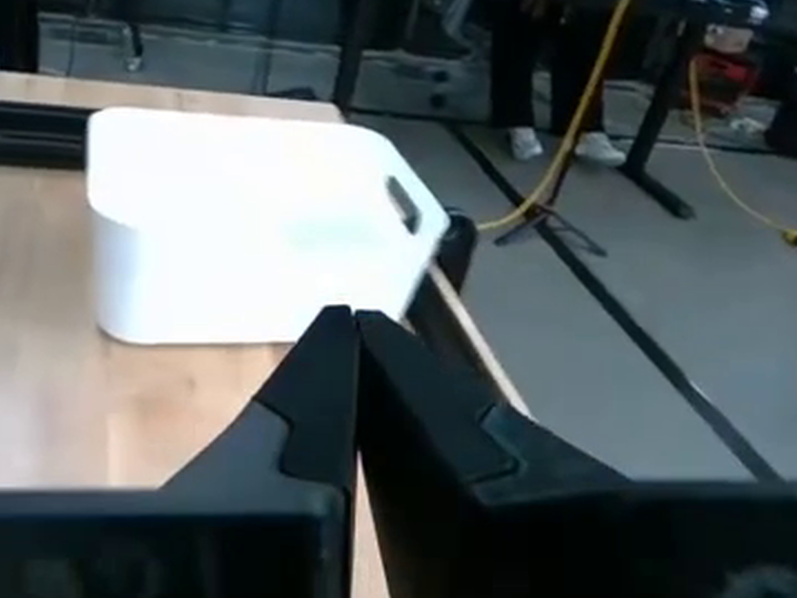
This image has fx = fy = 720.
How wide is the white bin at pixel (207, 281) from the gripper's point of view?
Somewhere near 19.1 centimetres.
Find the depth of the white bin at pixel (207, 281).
The depth is 36.6 centimetres.
